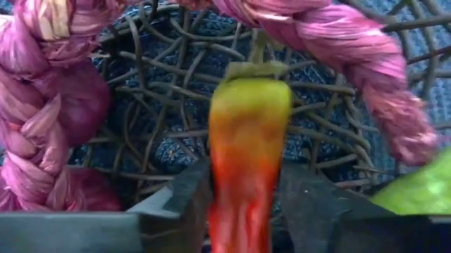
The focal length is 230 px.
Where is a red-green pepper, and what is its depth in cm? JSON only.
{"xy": [246, 150], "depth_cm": 9.3}
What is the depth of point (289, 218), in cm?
8.8
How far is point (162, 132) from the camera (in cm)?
14.9
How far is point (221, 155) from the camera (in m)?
0.094
